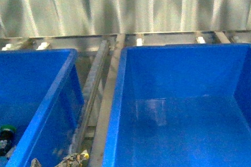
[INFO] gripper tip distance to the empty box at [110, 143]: 25.4 cm.
